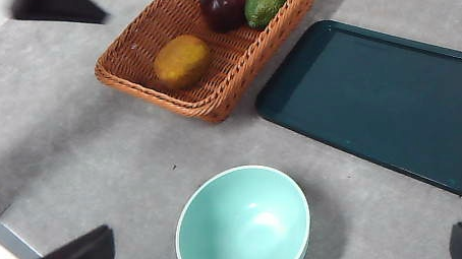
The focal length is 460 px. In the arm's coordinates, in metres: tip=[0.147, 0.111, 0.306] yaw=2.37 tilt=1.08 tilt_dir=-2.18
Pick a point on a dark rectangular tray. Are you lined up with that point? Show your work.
Dark rectangular tray: at (432, 114)
Spot straight below the gripper: below the picture
Error right in the picture ≈ 0.081 m
Error up in the picture ≈ 0.257 m
Picture right, in the arm's axes = (cos(yaw), sin(yaw)) = (cos(2.37), sin(2.37)) = (-0.717, 0.697)
Picture up, in the arm's axes = (-sin(yaw), cos(yaw)) = (-0.697, -0.717)
Move = error right × picture right + error up × picture up = 0.081 × (-0.717, 0.697) + 0.257 × (-0.697, -0.717) = (-0.237, -0.128) m
Goal = tip + move = (0.147, 0.111) + (-0.237, -0.128) = (-0.090, -0.017) m
Distance to move = √((-0.237)² + (-0.128)²) = 0.269 m
Lined up (within 0.02 m)? 0.269 ≥ 0.02, so no
